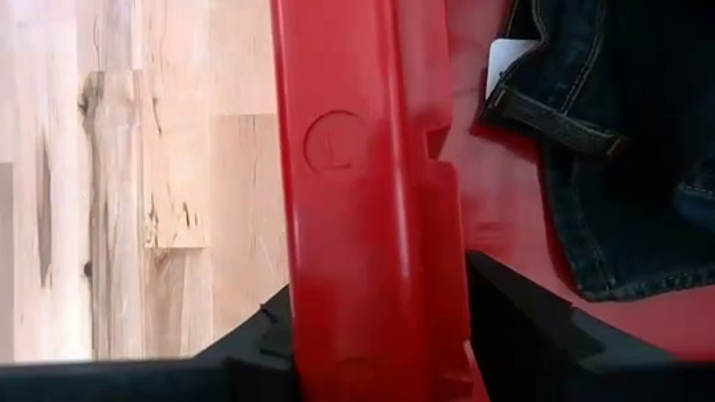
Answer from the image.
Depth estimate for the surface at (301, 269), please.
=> ~6.4 centimeters.
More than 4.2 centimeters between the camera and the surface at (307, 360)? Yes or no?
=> Yes.
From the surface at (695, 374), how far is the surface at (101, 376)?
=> ~5.6 centimeters.
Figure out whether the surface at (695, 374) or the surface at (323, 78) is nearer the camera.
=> The surface at (695, 374).
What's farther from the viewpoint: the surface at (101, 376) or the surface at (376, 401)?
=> The surface at (376, 401).
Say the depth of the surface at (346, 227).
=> ~6.4 centimeters.
